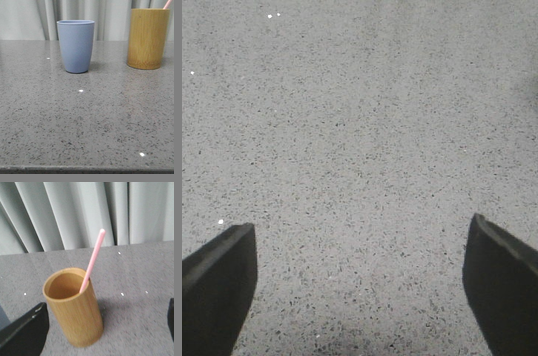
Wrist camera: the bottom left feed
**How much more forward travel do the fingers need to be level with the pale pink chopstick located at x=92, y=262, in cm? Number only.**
15.8

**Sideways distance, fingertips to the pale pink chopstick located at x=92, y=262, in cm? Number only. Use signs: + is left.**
2.7

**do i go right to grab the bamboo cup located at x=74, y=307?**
no

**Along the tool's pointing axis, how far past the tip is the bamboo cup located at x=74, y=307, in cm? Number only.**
13.5

